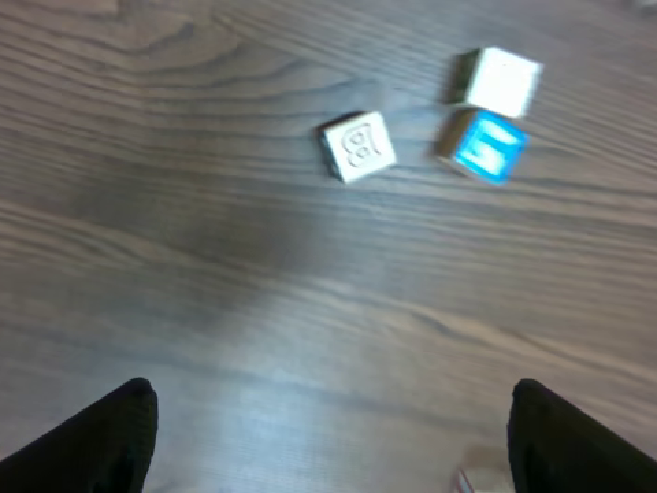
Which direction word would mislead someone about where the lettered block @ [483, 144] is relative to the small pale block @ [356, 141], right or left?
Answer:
left
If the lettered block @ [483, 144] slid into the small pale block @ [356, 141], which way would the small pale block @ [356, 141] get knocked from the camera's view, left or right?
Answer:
left
